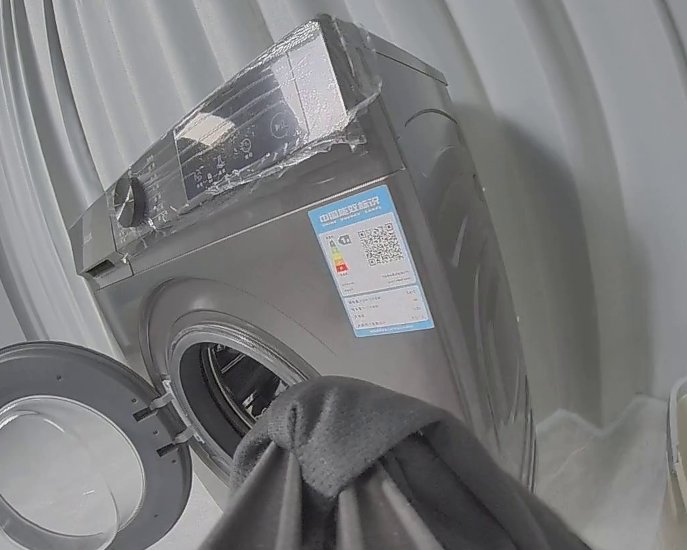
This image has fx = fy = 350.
What is the depth value of the surface at [77, 142] in cm?
About 114.1 centimetres from the camera.
Under 59 centimetres from the camera, the surface at [160, 546]? Answer yes or no.
no
Tell me whether the surface at [96, 8] is closer to the camera than the surface at [150, 508]. Answer yes or no.
no
